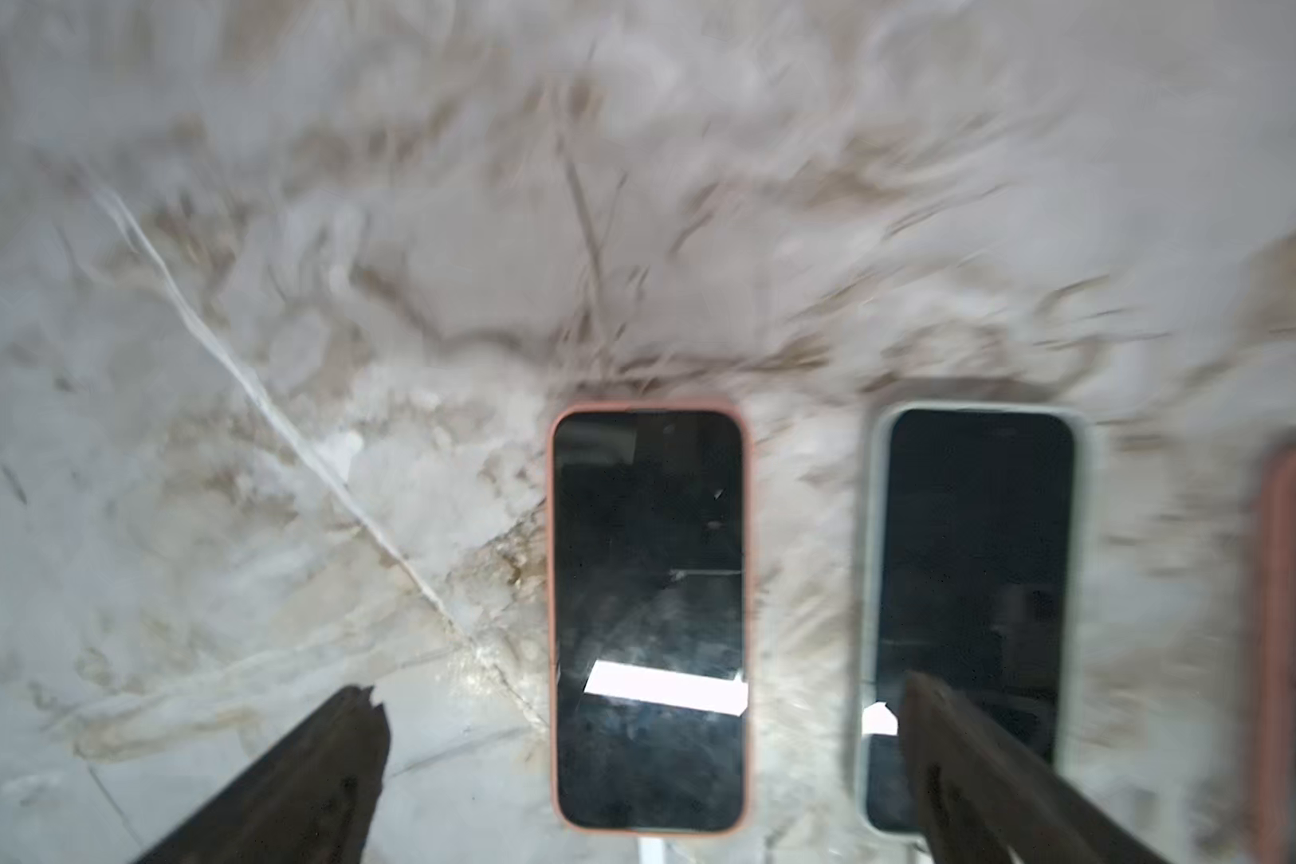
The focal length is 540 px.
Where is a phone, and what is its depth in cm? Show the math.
Location: (647, 467)
Opposite edges: (550, 618), (746, 618)
Span in the image = 746 - 550 = 196 px
Actual span ≈ 7.1 cm
Distance from the camera = focal length × actual span / span in the image = 540 × 7.1 / 196 = 19.6 cm
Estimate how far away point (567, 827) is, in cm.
20.9
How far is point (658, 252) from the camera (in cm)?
20.2
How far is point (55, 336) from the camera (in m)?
0.210
